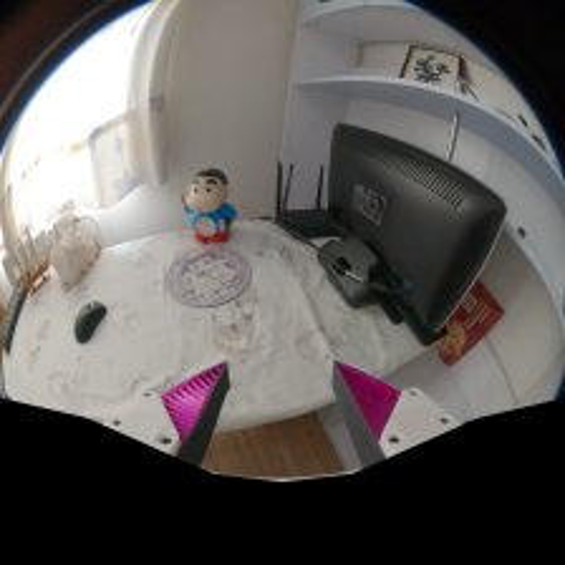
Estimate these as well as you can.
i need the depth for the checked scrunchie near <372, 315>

not in the image

Where in the image do you see the round patterned plate, and how far from the camera (in millimeters)?

<208, 273>, 544 millimetres

Camera distance of the surface at <306, 228>?

715 millimetres

does the camera sit more than 300 millimetres from the white table near <152, 354>
Yes or no?

yes

please estimate depth for the figurine

527 millimetres

